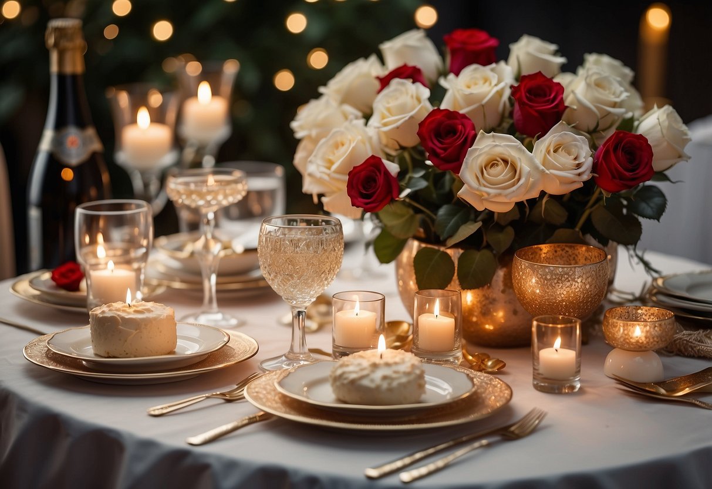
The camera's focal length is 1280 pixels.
Please work out how wide the clear glass votive holder at pixel (112,248) is.
A) 0.08 metres B) 0.17 metres
-> A) 0.08 metres
Width of the coupe champagne glass at pixel (207,245) please.
A) 0.04 metres B) 0.17 metres C) 0.34 metres D) 0.08 metres
-> D) 0.08 metres
How much does the bouquet of roses measure along its longest side?
A) 0.05 metres B) 0.10 metres C) 0.21 metres D) 0.42 metres
-> D) 0.42 metres
What's the overall length of the coupe champagne glass at pixel (207,245)?
A) 0.40 metres B) 0.18 metres
-> B) 0.18 metres
Which is closer: the clear glass votive holder at pixel (112,248), the gold fork at pixel (450,458)?
A) the clear glass votive holder B) the gold fork
-> B) the gold fork
Distance of the coupe champagne glass at pixel (207,245) from the lens?
A) 0.71 metres B) 0.34 metres C) 3.11 metres D) 1.49 metres
-> D) 1.49 metres
How far does the camera sit from the bouquet of roses?
A) 0.61 metres B) 0.29 metres C) 1.28 metres
-> C) 1.28 metres
